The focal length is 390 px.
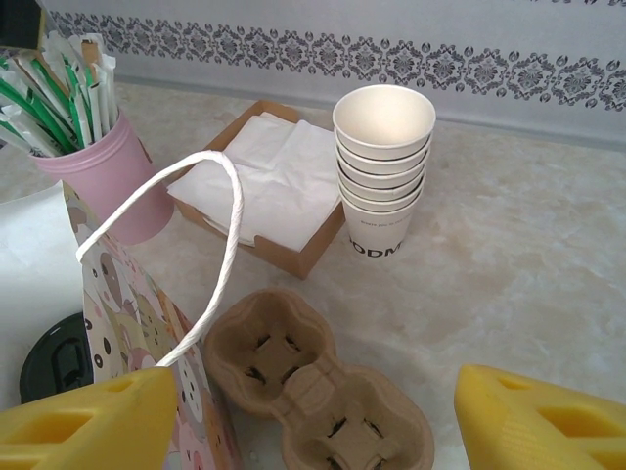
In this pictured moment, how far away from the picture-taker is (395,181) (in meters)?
0.341

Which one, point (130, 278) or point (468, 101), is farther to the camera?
point (468, 101)

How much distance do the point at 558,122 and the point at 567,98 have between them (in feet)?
0.134

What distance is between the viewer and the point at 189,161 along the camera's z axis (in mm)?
160

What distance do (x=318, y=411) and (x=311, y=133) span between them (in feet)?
1.196

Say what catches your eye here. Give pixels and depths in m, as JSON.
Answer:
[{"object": "brown pulp cup carrier", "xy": [313, 391], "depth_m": 0.318}]

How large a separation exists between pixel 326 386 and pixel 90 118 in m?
0.345

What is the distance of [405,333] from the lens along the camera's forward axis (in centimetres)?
41.5

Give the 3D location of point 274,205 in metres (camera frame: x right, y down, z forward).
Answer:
(-0.047, -0.041, 0.469)

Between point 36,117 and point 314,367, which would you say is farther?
point 36,117

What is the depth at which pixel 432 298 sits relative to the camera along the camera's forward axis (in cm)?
43.5

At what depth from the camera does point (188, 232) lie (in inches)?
20.47

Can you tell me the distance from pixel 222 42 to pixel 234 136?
0.209 metres

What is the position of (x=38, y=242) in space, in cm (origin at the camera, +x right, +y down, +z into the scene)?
(-16.6, 0.2, 23.0)

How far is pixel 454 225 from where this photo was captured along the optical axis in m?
0.488

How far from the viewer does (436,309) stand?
0.427 metres

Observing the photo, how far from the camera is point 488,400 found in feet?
0.254

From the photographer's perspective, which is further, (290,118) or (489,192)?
(290,118)
